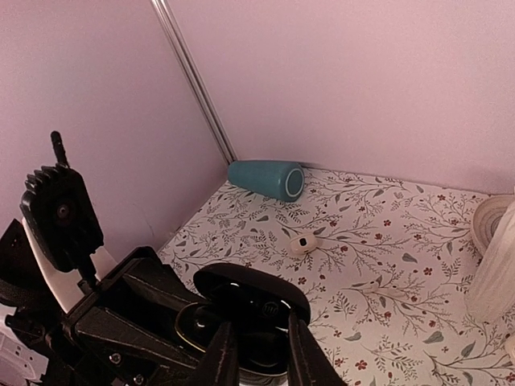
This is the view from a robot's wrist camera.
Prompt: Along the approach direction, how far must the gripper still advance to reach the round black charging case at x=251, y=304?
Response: Roughly 16 millimetres.

